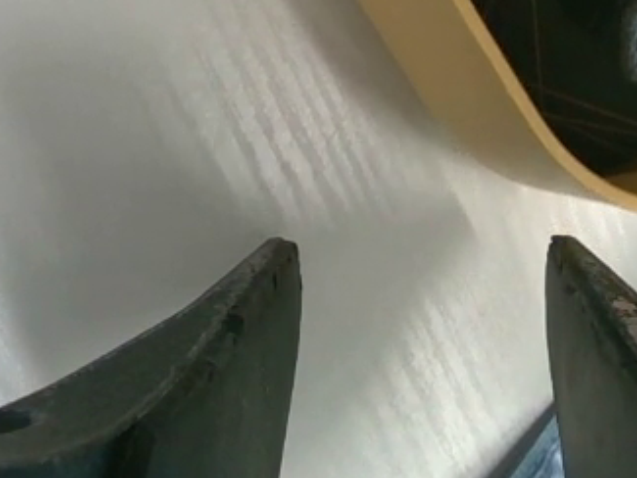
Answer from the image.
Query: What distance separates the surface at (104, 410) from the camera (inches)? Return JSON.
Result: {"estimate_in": 3.2}
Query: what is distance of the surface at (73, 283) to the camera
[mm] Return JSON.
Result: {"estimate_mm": 144}
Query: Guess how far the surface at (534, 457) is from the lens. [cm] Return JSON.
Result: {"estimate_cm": 17.3}
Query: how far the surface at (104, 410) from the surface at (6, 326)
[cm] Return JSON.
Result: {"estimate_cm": 6.7}
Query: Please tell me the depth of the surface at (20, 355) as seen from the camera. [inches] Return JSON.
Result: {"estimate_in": 5.7}
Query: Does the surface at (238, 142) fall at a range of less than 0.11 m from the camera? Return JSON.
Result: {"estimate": false}
